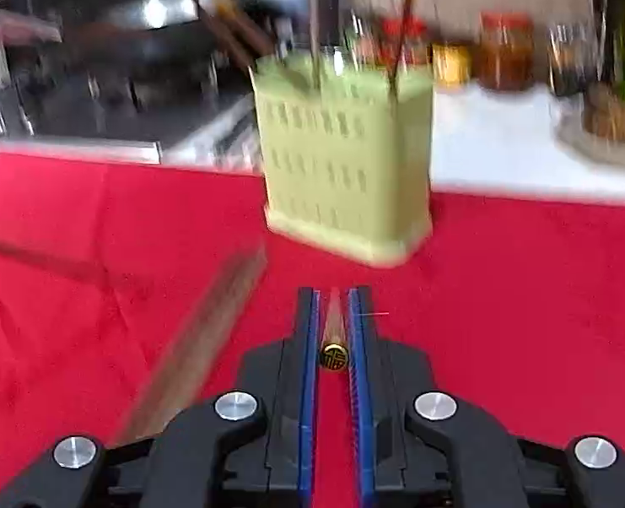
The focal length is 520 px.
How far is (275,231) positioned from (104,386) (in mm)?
208

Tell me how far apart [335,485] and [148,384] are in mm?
133

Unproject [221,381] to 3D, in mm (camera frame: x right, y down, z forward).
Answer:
(-56, 79, 311)

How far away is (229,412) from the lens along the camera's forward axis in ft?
0.264

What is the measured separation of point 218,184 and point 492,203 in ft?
0.922

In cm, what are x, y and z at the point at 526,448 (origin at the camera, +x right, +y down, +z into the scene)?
(3.4, 3.3, 7.6)

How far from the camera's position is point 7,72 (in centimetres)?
118.6

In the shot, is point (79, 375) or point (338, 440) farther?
point (79, 375)

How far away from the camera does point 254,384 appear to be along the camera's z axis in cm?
9.3

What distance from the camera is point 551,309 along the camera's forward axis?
340 mm

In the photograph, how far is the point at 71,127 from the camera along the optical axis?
72.4cm

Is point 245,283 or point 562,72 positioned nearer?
point 245,283

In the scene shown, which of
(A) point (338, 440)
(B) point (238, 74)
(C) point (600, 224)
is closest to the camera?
(A) point (338, 440)

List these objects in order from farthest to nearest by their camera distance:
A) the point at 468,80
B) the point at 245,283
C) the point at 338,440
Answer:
the point at 468,80
the point at 245,283
the point at 338,440

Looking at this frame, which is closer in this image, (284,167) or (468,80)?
(284,167)

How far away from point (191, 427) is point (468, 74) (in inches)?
33.19

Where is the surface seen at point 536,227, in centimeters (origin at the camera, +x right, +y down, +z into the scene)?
(19.7, -1.9, 42.9)

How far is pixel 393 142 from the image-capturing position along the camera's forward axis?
36.2 cm

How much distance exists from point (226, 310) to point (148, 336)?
58mm

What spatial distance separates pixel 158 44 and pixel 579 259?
601 millimetres

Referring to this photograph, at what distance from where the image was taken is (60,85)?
97.1 cm

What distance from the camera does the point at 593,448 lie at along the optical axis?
0.068 metres

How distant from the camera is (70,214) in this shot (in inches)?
19.74
